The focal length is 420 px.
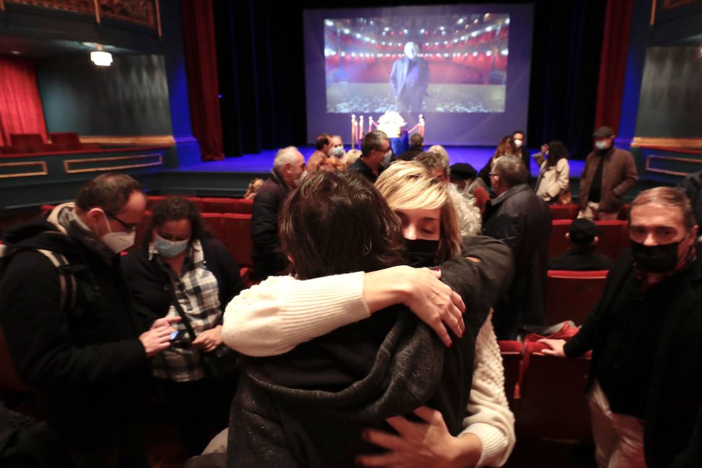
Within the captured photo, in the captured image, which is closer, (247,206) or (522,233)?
(522,233)

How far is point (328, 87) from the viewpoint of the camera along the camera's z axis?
39.6 feet

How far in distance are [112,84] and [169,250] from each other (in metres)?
9.84

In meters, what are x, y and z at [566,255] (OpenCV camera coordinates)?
(1.38, 0.14, 2.63)

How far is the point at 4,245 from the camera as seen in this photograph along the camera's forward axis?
143cm

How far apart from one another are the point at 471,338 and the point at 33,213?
25.6 feet

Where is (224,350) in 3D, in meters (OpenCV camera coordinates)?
(-0.50, 0.47, 1.77)

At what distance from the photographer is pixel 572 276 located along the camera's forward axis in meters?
2.40

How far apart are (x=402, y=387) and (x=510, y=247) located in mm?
1876

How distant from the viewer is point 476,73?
10848mm

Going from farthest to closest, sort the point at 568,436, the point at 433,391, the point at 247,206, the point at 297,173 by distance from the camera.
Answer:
the point at 247,206 > the point at 297,173 > the point at 568,436 > the point at 433,391

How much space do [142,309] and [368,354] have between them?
1.50m

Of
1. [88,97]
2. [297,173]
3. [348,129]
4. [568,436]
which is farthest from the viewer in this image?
[348,129]

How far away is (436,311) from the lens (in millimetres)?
658

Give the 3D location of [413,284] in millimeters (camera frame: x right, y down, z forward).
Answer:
(95, 75, 632)

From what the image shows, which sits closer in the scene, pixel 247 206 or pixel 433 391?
pixel 433 391

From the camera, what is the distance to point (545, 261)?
8.08ft

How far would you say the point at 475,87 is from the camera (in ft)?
35.9

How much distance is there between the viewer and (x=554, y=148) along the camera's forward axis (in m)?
4.38

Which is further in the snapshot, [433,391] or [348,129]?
[348,129]

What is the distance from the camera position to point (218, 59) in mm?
10874

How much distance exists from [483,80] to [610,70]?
3.38m

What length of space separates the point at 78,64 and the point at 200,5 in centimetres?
342
